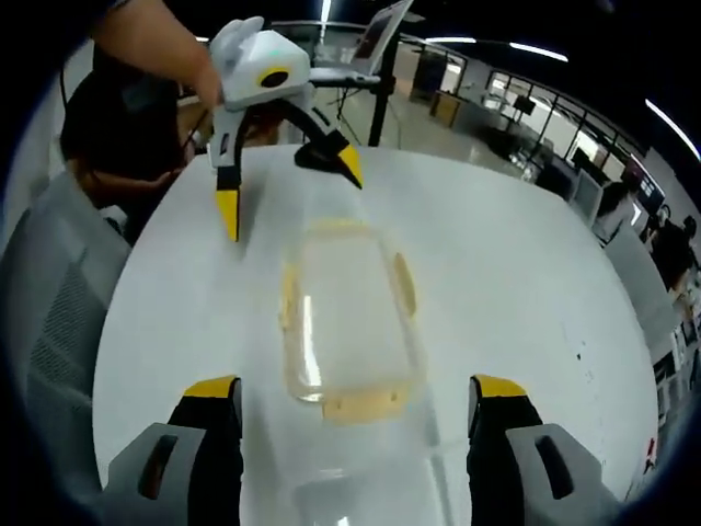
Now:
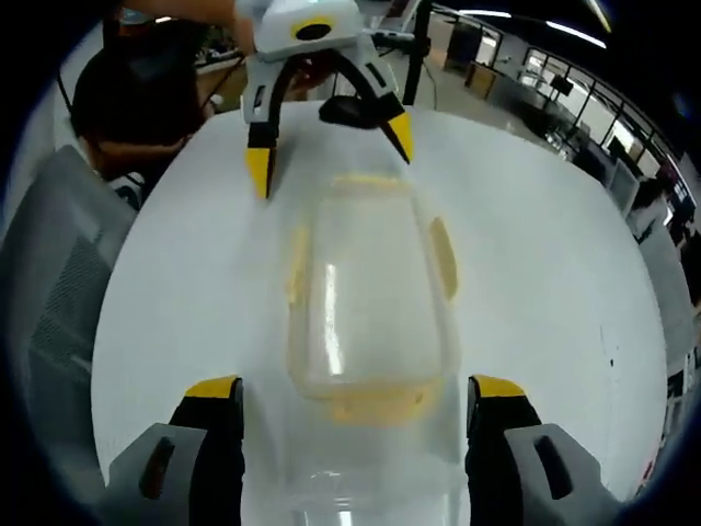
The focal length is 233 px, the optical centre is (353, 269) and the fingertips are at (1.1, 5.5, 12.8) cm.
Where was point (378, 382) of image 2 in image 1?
[359, 385]
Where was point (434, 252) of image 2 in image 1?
[397, 281]
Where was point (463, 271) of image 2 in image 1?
[422, 293]
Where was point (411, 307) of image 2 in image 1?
[380, 325]
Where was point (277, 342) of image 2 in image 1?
[268, 360]
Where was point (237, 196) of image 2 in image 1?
[210, 237]
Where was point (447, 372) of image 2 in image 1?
[416, 374]
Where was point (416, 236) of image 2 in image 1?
[382, 270]
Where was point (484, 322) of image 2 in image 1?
[445, 333]
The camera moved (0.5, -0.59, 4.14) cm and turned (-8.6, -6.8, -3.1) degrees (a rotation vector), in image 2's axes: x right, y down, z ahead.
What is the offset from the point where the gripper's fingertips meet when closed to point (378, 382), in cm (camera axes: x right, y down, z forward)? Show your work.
In image 1: (359, 385)
Lens distortion: small
Corrected for the turn = (359, 385) rotated by (8.6, 6.8, 3.1) degrees = (381, 346)
Disparity in y = 346 - 382 = -36 px
Pixels from centre = 346 - 269 = 77 px
Depth = (focal length * move down - pixels from centre * move ahead) / disparity = (233 * (-0.59) - 77 * 4.14) / (-36) = (-137.47 - 318.78) / (-36) = -456.25 / (-36) = 12.7 cm
Right of the camera ≈ 1.5 cm
Down from the camera ≈ 6.8 cm
Offset = (right, down, depth) - fingertips = (1.5, 6.8, 12.7) - (1.1, 5.5, 12.8) = (0.4, 1.3, -0.1) cm
Between the fingers? maybe
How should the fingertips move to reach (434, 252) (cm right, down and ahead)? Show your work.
In image 1: (397, 281)
Lens distortion: small
Corrected for the turn = (397, 281) rotated by (8.6, 6.8, 3.1) degrees = (427, 249)
Disparity in x = 427 - 434 = -7 px, too small to triangulate
Depth by eye ≈ 18.5 cm
Right of the camera ≈ 6.7 cm
Down from the camera ≈ -1.4 cm
Offset = (right, down, depth) - fingertips = (6.7, -1.4, 18.5) - (1.1, 5.5, 12.8) = (5.6, -6.9, 5.7) cm
Between the fingers? no
